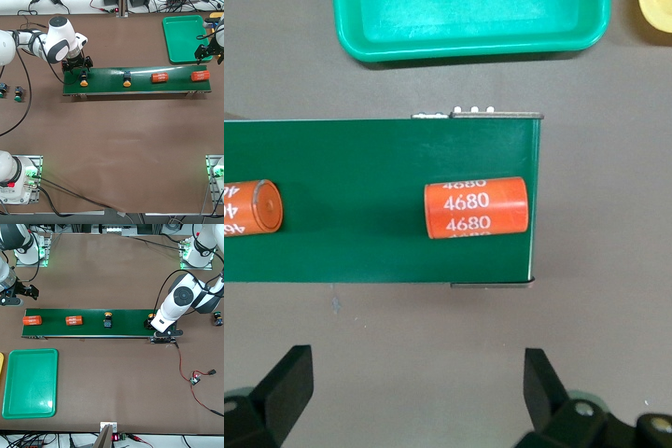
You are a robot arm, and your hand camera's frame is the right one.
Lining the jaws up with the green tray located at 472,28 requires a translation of 0.038 m to the right and 0.229 m up.
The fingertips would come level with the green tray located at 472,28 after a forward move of 0.214 m.
